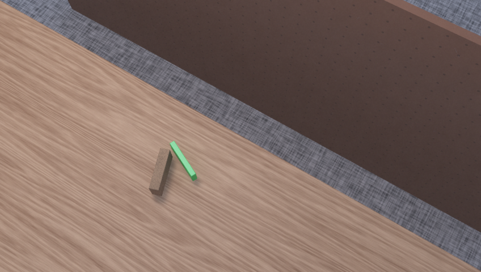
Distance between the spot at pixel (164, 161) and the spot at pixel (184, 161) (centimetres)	4.0
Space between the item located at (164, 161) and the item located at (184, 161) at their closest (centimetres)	0.7
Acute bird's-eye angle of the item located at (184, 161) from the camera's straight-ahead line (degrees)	33
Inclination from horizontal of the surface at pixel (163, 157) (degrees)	1
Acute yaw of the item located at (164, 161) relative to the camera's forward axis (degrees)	13
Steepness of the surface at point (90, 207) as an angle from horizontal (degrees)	0
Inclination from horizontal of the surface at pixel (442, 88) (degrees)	90
